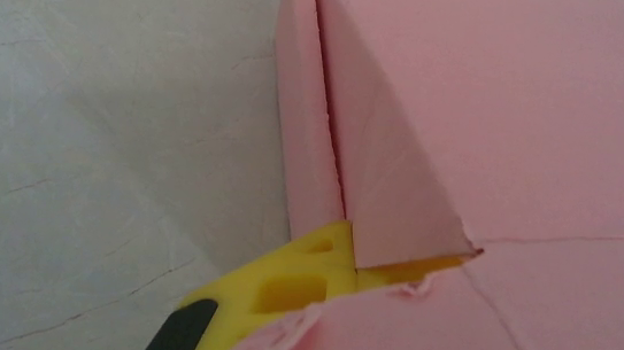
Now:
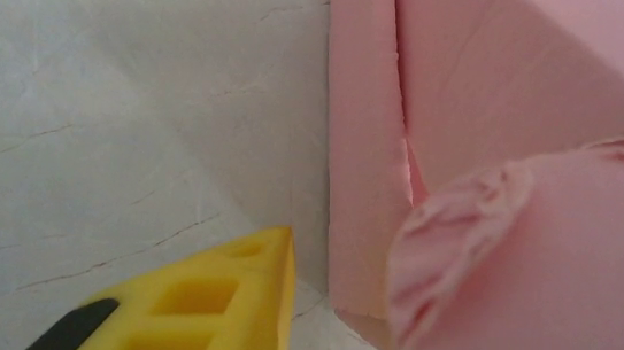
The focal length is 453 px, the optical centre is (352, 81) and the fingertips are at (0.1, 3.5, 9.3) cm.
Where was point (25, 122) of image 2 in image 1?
[2, 178]
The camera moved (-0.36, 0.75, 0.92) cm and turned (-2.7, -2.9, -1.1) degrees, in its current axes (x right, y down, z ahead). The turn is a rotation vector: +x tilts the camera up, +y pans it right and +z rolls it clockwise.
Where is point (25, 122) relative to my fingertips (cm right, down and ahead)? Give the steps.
Match in image 1: (2, 178)
Lens distortion: small
Corrected for the turn = (2, 178) rotated by (2.7, 2.9, 1.1) degrees = (38, 147)
Disparity in y = 147 − 122 = 25 px
Pixels from centre = 147 − 81 = 66 px
Depth = (focal length × move down − pixels from centre × move ahead) ÷ disparity = (453 × 0.75 − 66 × 0.92) ÷ 25 = (339.75 − 60.72) ÷ 25 = 279.03 ÷ 25 = 11.2 cm
Right of the camera = (x − centre x) × depth ÷ focal length = (25 − 352) × 11.2 ÷ 453 = -8.1 cm
Down from the camera = (y − centre y) × depth ÷ focal length = (122 − 81) × 11.2 ÷ 453 = 1.0 cm
From the fingertips = (right, down, depth) − fingertips = (-8.1, 1.0, 11.2) − (0.1, 3.5, 9.3) = (-8.2, -2.5, 1.9) cm
If I closed now, would that point be between the fingertips? no
